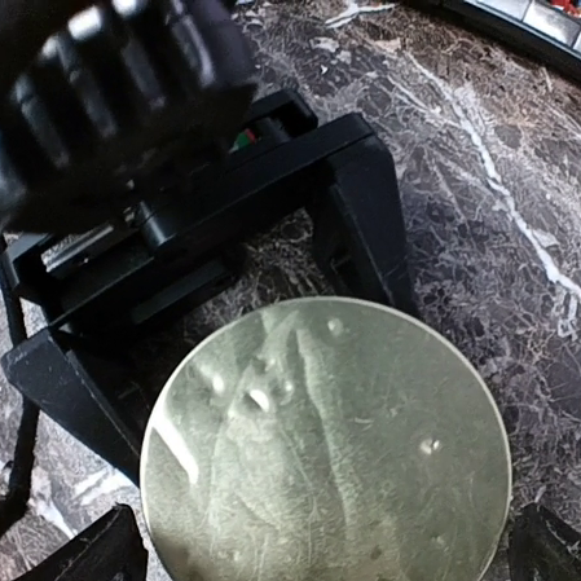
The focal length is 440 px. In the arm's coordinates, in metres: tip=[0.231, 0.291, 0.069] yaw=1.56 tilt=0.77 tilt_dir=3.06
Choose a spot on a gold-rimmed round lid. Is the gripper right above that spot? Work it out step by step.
Gold-rimmed round lid: at (325, 472)
Spot straight below the gripper: (327, 536)
Offset right in the picture ≈ -0.001 m
Offset up in the picture ≈ 0.016 m
Picture right, in the arm's axes = (cos(yaw), sin(yaw)) = (cos(1.56), sin(1.56)) = (0.011, 1.000)
Picture up, in the arm's axes = (-sin(yaw), cos(yaw)) = (-1.000, 0.011)
Move = offset right × picture right + offset up × picture up = -0.001 × (0.011, 1.000) + 0.016 × (-1.000, 0.011) = (-0.016, -0.001) m
New position = tip + move = (0.231, 0.291) + (-0.016, -0.001) = (0.215, 0.290) m
Distance to move = √((-0.016)² + (-0.001)²) = 0.016 m
Lined up (within 0.02 m)? 0.016 < 0.02, so yes
